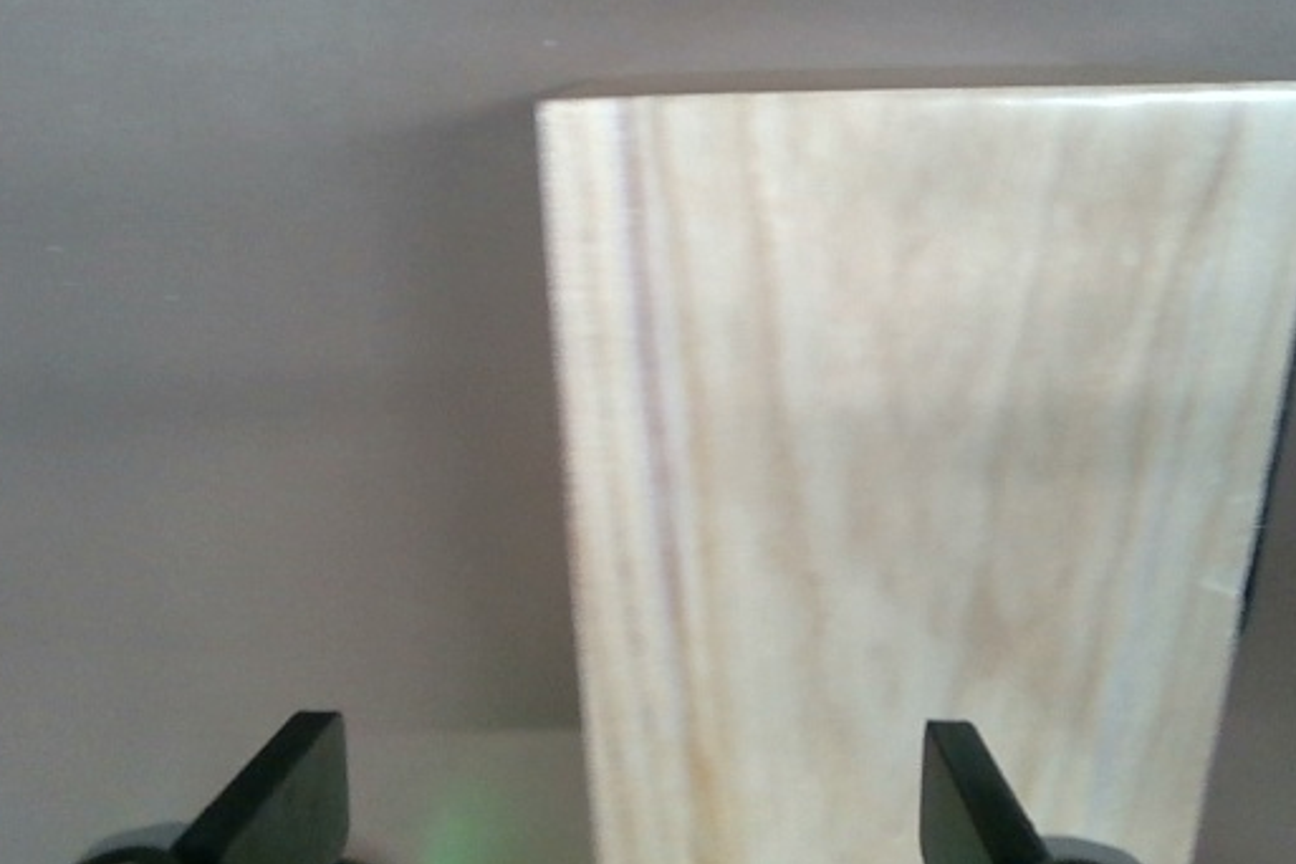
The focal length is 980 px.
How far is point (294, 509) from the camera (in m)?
0.592
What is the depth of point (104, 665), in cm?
62.9
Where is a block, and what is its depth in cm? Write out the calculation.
Position in the image: (923, 362)
Edge pixels: (569, 498), (1264, 488)
Apparent size = √((1264 - 569)² + (498 - 488)²) = 695 px
True size ≈ 25.7 cm
Depth = focal length × true size / apparent size = 980 × 25.7 / 695 = 36.2 cm
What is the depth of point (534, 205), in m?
0.530
